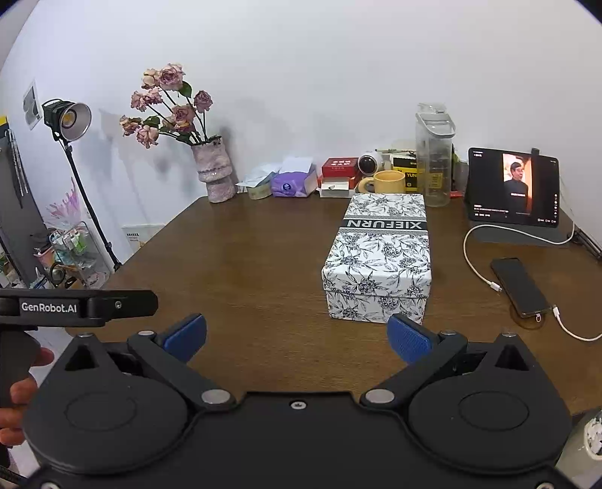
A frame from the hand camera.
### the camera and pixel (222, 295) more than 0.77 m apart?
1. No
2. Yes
1.

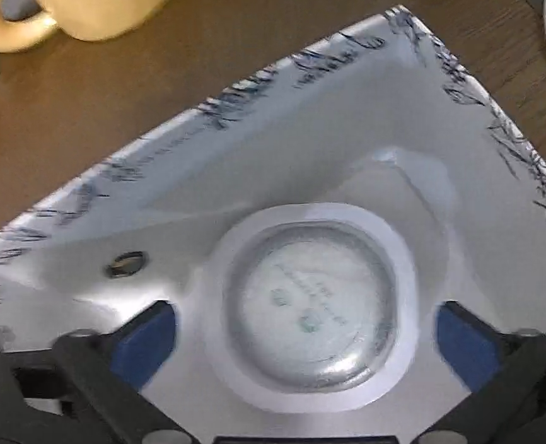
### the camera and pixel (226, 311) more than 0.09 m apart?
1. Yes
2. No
1.

